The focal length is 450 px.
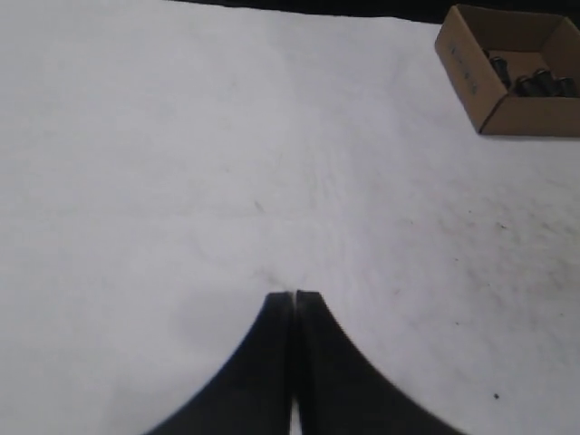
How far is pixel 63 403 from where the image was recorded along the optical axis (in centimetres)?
25.5

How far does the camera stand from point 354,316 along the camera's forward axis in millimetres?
313

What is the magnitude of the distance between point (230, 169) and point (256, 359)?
30.6 centimetres

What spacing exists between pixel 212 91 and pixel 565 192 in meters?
0.349

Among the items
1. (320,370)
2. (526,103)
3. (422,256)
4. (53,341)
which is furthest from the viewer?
(526,103)

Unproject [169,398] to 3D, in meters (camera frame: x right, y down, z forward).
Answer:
(-0.071, 0.117, 0.265)

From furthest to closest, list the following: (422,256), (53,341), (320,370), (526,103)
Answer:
(526,103), (422,256), (53,341), (320,370)

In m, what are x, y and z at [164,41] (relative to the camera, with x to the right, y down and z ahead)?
(-0.134, -0.167, 0.478)

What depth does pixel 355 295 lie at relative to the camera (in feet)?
1.058

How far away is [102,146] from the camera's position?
376 millimetres

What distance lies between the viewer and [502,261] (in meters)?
0.362

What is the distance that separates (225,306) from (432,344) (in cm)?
14.4

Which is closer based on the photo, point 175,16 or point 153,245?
point 153,245

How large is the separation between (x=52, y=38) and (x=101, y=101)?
0.106 metres

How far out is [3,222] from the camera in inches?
12.55

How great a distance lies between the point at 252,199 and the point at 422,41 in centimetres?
33.6

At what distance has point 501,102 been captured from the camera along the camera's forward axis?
1.405 ft

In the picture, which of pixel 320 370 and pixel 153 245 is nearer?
pixel 320 370

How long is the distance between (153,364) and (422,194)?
0.840 feet

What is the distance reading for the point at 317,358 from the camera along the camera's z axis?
0.271 feet

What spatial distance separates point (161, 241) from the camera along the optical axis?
0.327 metres

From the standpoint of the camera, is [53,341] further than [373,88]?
No

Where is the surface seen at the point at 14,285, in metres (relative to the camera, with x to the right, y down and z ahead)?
(-0.178, 0.057, 0.292)
